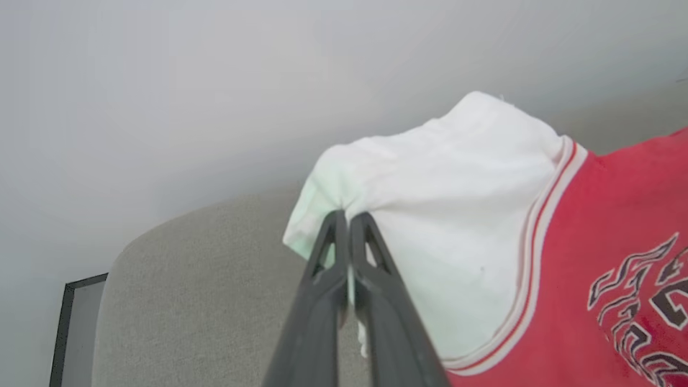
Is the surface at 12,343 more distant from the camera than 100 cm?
No

